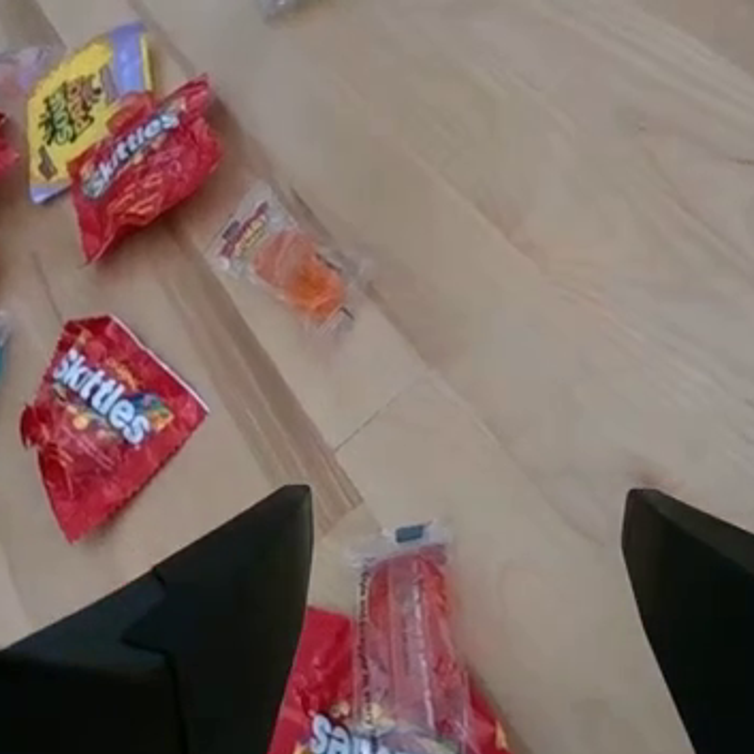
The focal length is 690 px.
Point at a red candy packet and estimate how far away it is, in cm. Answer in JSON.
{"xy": [112, 417], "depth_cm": 26.8}
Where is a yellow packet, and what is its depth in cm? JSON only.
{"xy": [101, 73], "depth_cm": 33.8}
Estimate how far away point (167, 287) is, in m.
0.292
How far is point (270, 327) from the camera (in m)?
0.265
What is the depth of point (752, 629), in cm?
7.3
